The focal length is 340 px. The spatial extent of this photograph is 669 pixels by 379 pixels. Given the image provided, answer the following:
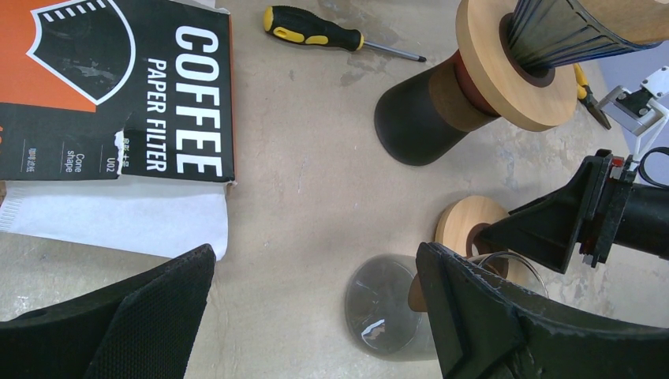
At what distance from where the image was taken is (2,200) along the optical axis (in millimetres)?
175

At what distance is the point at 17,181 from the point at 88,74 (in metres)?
0.07

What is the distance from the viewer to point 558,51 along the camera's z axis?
0.691ft

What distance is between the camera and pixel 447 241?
32.6 cm

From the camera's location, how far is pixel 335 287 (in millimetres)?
287

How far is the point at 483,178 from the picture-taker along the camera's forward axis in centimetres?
40.6

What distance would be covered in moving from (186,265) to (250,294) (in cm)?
15.0

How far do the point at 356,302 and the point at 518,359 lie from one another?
0.755 ft

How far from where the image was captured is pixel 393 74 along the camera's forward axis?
1.249 ft

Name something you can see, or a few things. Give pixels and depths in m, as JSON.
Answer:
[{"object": "ribbed dripper", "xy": [552, 35], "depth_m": 0.203}, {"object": "white coffee filters", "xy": [118, 217], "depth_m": 0.194}]

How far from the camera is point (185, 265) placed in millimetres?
114

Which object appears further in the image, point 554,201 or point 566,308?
point 554,201

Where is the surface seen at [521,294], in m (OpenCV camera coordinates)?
(0.048, 0.027, 0.089)

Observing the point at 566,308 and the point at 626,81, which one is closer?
the point at 566,308

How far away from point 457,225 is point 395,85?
16.7 centimetres

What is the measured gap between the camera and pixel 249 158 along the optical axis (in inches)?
11.07

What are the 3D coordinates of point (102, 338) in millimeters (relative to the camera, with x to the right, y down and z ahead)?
(-51, 32, 73)

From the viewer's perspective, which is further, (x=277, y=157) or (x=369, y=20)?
(x=369, y=20)
